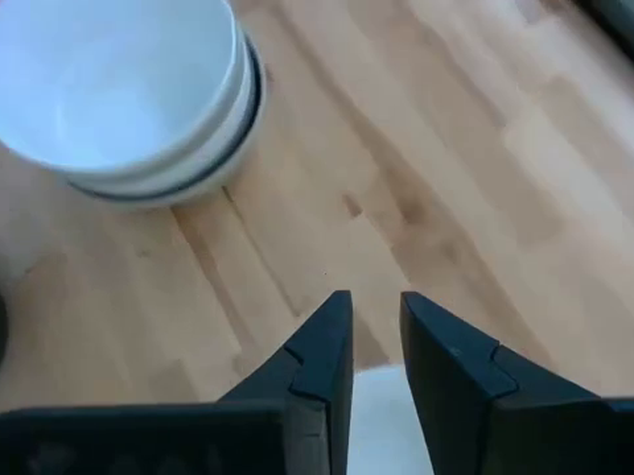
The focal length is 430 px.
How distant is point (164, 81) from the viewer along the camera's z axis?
0.312 metres

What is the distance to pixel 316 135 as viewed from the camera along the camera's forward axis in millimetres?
361

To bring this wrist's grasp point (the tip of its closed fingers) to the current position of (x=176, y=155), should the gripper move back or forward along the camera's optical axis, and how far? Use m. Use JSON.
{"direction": "forward", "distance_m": 0.145}

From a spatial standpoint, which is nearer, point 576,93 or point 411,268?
point 411,268

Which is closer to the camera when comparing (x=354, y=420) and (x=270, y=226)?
(x=354, y=420)

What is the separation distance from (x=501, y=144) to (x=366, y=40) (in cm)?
15.2

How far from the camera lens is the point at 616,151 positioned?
1.104 feet

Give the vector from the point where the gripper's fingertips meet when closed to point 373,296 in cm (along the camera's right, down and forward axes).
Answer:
(2.4, 2.6, 21.3)

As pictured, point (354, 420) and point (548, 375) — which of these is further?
point (354, 420)

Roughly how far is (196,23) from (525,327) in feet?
1.021

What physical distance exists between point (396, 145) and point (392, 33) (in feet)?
0.368

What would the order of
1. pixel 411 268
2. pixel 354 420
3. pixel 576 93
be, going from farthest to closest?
pixel 576 93 → pixel 411 268 → pixel 354 420

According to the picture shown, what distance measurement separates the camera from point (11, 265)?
1.149ft

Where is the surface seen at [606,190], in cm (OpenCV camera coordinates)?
(23.3, -3.8, 32.8)

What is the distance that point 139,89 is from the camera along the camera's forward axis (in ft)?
1.040

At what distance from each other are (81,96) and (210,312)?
7.00 inches

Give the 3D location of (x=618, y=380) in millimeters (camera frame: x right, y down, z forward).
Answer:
(215, 102, 290)

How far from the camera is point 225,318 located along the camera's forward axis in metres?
0.325

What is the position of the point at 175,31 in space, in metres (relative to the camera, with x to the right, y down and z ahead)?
(-0.095, -0.139, 0.295)

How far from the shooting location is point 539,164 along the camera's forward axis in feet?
1.113

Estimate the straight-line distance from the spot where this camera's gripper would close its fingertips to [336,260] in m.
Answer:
0.222

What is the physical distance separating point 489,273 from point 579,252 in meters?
0.073

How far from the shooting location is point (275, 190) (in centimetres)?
35.0

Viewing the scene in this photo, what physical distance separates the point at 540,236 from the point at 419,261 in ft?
0.320

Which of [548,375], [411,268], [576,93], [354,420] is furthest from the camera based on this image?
[576,93]

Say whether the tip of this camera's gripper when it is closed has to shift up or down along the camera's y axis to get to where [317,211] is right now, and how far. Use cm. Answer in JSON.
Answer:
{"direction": "up", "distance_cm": 3.9}

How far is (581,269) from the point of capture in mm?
314
